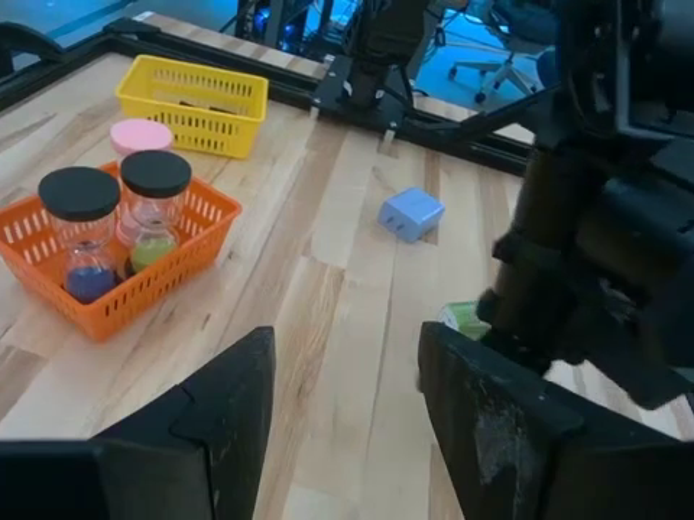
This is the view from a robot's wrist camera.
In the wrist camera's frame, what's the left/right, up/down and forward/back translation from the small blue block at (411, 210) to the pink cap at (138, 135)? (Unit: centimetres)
22.9 centimeters left, 3.9 centimeters up, 14.0 centimeters back
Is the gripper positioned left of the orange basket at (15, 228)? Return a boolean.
false
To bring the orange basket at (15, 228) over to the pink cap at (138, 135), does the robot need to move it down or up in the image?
up
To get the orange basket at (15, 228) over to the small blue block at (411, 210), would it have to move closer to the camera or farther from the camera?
farther
